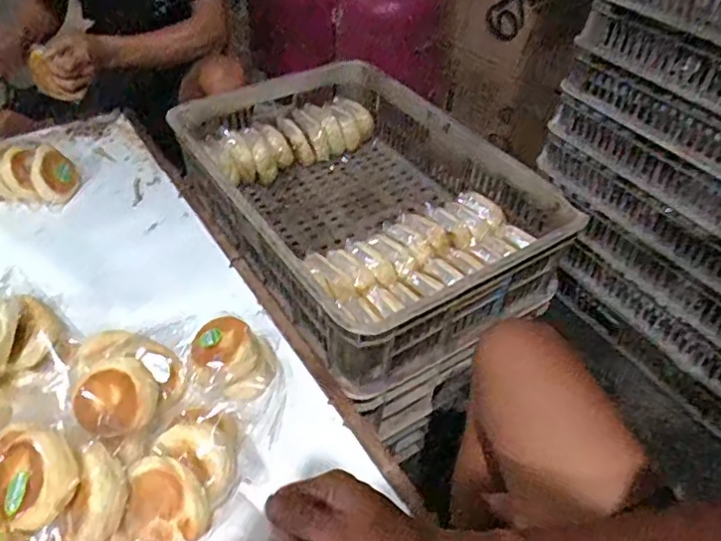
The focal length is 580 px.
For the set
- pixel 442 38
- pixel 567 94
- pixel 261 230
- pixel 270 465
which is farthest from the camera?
pixel 442 38

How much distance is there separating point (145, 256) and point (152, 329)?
0.175 m

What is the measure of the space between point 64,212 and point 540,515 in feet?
2.916

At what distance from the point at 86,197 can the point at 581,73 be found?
3.005 feet

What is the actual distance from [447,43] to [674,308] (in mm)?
849

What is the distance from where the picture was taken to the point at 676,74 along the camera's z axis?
867mm

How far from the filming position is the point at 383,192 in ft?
3.411

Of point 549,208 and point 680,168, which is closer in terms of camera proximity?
point 549,208

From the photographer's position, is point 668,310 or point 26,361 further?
point 668,310

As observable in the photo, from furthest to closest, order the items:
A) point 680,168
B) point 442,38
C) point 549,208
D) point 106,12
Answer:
1. point 442,38
2. point 106,12
3. point 680,168
4. point 549,208

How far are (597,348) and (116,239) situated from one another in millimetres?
883

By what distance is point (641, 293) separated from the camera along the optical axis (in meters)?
1.057

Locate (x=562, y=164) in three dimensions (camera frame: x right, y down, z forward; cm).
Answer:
(39.3, -20.7, 113.4)

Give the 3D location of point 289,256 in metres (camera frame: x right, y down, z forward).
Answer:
(-0.092, -0.019, 0.744)

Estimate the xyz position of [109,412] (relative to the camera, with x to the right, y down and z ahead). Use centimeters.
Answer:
(-27.3, 15.4, 62.1)

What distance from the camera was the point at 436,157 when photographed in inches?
42.52

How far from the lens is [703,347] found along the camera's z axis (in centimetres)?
100.0

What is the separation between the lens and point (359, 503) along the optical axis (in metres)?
0.392

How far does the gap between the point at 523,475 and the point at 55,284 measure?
692 mm

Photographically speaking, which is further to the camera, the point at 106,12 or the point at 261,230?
the point at 106,12

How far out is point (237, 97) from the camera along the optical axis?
106.4cm

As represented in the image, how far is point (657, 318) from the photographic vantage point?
104.7cm

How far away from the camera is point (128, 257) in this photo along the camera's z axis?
2.976 feet
